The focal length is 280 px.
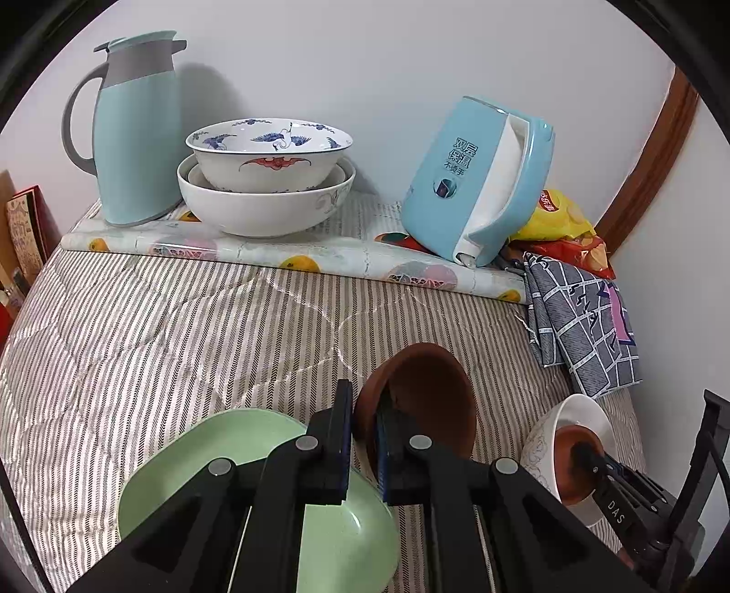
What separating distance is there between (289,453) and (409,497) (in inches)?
1.38

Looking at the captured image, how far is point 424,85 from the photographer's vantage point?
0.915 feet

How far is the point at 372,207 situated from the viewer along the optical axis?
0.381 m

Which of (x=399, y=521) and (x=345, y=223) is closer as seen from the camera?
(x=399, y=521)

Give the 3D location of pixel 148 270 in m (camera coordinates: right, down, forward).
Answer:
(-0.219, -0.049, 0.226)

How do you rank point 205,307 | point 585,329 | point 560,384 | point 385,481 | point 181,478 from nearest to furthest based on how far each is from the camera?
point 385,481, point 181,478, point 205,307, point 585,329, point 560,384

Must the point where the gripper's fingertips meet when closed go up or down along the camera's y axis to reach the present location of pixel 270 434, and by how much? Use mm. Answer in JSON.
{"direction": "down", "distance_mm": 36}

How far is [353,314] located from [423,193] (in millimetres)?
172

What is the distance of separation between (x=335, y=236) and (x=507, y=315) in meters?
0.229

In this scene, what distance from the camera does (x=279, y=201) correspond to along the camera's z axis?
21.0 centimetres

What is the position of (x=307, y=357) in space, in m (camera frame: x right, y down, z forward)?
(-0.043, 0.033, 0.222)

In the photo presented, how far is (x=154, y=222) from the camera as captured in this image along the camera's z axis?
0.258m

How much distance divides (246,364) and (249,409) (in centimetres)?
6.2

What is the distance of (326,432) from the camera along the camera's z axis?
0.268ft

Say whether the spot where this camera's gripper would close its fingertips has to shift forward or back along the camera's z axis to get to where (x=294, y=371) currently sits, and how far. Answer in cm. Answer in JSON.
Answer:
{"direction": "forward", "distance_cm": 8.1}

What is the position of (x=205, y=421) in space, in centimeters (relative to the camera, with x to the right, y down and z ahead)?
(-8.8, 5.9, 13.5)

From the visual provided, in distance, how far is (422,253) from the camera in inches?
12.35

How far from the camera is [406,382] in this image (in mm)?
126

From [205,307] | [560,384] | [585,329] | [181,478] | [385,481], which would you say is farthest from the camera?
[560,384]

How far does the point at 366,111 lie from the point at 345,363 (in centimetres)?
33.2

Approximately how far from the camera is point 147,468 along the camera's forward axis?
0.345ft

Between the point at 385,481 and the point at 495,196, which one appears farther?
the point at 495,196

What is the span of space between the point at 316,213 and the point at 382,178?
0.655 feet

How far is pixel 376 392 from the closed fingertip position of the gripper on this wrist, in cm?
3.2

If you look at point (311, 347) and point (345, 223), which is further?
point (345, 223)

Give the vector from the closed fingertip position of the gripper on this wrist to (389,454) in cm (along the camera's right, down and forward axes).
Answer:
(0.8, 0.4, -5.8)

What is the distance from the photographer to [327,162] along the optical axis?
0.235 meters
